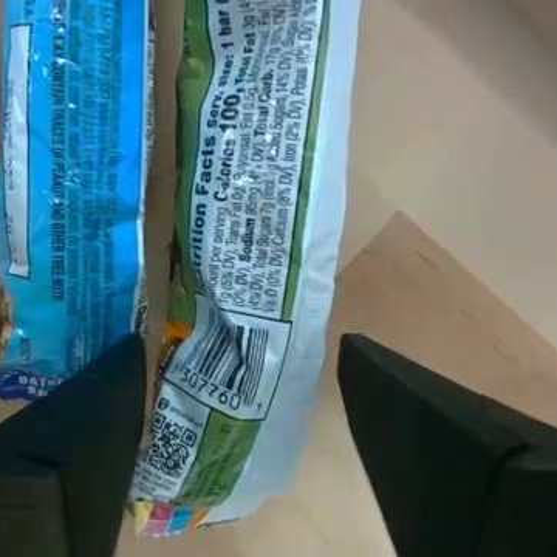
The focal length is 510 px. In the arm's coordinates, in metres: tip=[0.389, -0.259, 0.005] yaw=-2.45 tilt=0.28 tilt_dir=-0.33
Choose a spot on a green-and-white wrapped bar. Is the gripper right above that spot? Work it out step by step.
Green-and-white wrapped bar: at (248, 279)
Going straight down, the gripper lands at: (254, 361)
Offset right in the image ≈ 0.000 m
Offset up in the image ≈ 0.019 m
Image right, in the arm's axes = (cos(yaw), sin(yaw)) = (cos(-2.45), sin(-2.45)) = (-0.770, -0.638)
Image up, in the arm's axes = (-sin(yaw), cos(yaw)) = (0.638, -0.770)
Move = offset right * image right + offset up * image up = 0.000 * (-0.770, -0.638) + 0.019 * (0.638, -0.770) = (0.012, -0.015) m
Target = tip + move = (0.389, -0.259) + (0.012, -0.015) = (0.401, -0.274) m
Length of the move = sqrt(0.012^2 + (-0.015)^2) = 0.019 m
Lined up (within 0.02 m)? 0.019 < 0.02, so yes
